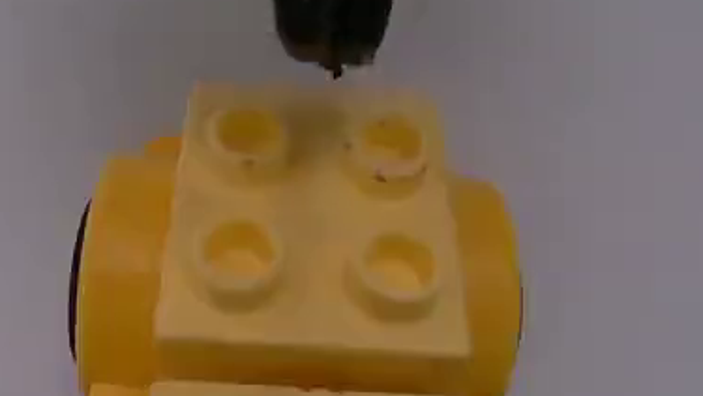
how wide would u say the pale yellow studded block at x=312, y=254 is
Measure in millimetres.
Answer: For the pale yellow studded block at x=312, y=254, the width is 31 millimetres.
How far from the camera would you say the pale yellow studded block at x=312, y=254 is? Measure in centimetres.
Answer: Relative to the camera, the pale yellow studded block at x=312, y=254 sits at a depth of 7.8 centimetres.
